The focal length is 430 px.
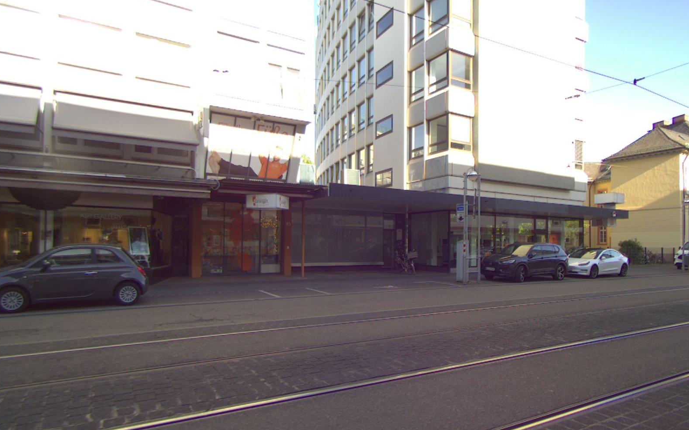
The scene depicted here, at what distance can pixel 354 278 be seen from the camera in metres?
17.3

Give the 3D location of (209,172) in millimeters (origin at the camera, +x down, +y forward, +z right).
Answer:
(-1642, 17554, -5491)

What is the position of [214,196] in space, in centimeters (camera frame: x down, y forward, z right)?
(-74, 1790, -539)

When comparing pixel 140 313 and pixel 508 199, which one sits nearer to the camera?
pixel 140 313

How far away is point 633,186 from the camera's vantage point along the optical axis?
37.3 m

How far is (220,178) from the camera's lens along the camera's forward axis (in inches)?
581

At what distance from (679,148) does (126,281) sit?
135ft

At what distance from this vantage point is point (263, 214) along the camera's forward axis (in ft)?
64.3

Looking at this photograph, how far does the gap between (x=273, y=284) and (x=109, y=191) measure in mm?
6131

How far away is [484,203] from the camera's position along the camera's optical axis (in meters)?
20.9

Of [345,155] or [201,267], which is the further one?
[345,155]

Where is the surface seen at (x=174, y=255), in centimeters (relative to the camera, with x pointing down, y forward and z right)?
(158, 1749, -696)

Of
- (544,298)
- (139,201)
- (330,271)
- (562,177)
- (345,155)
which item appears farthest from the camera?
(345,155)

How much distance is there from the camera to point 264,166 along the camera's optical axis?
60.9 feet

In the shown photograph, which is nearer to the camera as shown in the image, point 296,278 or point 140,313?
point 140,313

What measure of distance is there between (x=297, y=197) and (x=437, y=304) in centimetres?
1045

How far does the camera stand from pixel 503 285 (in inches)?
597

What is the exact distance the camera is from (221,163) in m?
17.7

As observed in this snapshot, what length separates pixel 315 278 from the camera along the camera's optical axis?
17.2 m

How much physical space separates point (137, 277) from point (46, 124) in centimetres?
635

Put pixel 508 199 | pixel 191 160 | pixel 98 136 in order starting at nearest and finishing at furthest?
pixel 98 136, pixel 191 160, pixel 508 199

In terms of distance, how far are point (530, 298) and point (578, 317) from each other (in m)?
2.74

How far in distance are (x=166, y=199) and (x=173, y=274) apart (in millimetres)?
2927
